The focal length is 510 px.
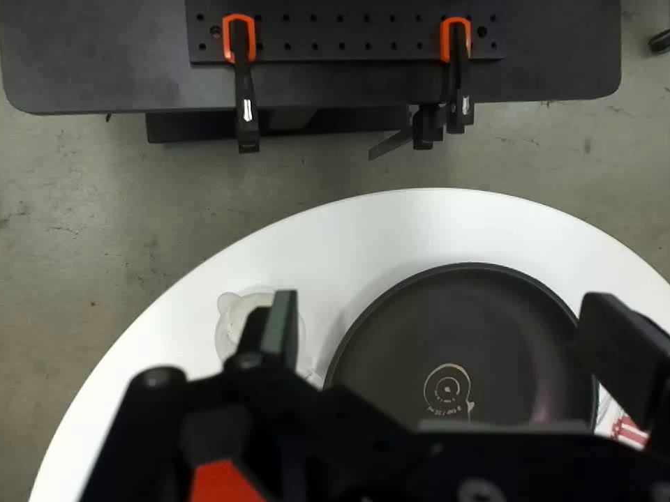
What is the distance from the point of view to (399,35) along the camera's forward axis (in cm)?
50.8

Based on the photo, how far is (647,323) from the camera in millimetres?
136

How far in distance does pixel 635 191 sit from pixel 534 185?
1.095ft

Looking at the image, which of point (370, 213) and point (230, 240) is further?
point (230, 240)

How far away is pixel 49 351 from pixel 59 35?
3.349 feet

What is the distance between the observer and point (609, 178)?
1.52 m

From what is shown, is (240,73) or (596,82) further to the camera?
(596,82)

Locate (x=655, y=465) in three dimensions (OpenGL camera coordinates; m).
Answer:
(0.049, -0.033, -0.078)

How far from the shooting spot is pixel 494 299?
58.5 centimetres

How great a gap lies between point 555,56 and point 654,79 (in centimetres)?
122.0

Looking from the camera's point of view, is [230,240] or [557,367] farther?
[230,240]

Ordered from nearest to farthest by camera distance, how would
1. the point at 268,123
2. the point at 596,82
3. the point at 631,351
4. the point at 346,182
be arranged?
the point at 631,351
the point at 596,82
the point at 268,123
the point at 346,182

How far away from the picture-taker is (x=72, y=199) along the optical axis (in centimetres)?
125.3

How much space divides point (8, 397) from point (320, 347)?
3.507ft

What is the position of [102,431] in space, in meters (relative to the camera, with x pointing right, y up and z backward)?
(-0.246, -0.192, -0.543)

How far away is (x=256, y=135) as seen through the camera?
478 mm

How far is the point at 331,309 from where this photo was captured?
571 mm

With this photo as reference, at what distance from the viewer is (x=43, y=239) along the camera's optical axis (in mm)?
1248

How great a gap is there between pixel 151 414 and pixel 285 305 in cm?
5.5

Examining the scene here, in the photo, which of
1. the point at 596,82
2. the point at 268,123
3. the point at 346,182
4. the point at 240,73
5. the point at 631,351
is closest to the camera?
the point at 631,351

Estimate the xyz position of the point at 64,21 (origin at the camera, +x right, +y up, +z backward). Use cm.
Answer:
(-24.4, 20.7, -46.6)

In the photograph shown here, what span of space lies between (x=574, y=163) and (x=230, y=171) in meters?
0.98

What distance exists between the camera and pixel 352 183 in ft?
4.49
